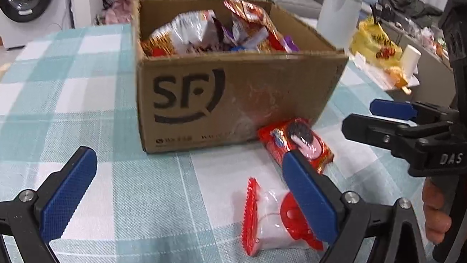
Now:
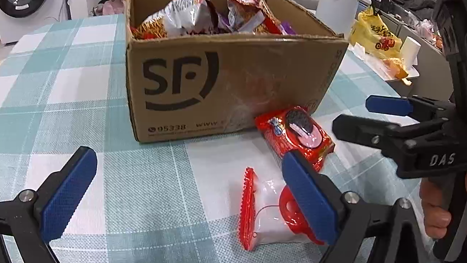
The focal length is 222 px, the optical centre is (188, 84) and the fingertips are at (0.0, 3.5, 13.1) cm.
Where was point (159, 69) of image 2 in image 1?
[168, 85]
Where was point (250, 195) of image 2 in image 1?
[252, 204]
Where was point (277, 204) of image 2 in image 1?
[278, 212]
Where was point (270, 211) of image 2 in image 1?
[271, 219]
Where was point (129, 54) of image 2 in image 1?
[141, 71]
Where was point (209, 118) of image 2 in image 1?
[214, 130]
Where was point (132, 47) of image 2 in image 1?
[144, 64]
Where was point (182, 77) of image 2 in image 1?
[190, 92]
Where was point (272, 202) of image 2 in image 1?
[273, 210]
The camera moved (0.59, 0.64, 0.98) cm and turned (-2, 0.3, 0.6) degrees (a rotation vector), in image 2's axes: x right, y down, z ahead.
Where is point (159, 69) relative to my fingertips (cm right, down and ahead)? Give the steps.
Match in image 1: (168, 85)
Lens distortion: small
Without the rotation = (168, 85) rotated by (2, -0.3, -0.6) degrees = (167, 77)
Disparity in x = 167 - 159 = 8 px, too small to triangulate
Depth: about 17.3 cm
Right of the camera = (x - centre x) * depth / focal length = (159 - 188) * 17.3 / 222 = -2.3 cm
Down from the camera = (y - centre y) * depth / focal length = (69 - 84) * 17.3 / 222 = -1.2 cm
From the fingertips = (right, down, depth) - fingertips = (-2.3, -1.2, 17.3) - (0.0, 3.5, 13.1) = (-2.3, -4.7, 4.2) cm
Would closing now pinch that exact spot? no
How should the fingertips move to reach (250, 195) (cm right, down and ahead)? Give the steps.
Match in image 1: (252, 204)
Lens distortion: too large to triangulate
Depth: about 16.8 cm
Right of the camera: about 5.3 cm
Down from the camera: about 9.5 cm
From the fingertips = (right, down, depth) - fingertips = (5.3, 9.5, 16.8) - (0.0, 3.5, 13.1) = (5.3, 6.0, 3.7) cm
Would closing now pinch that exact spot? no
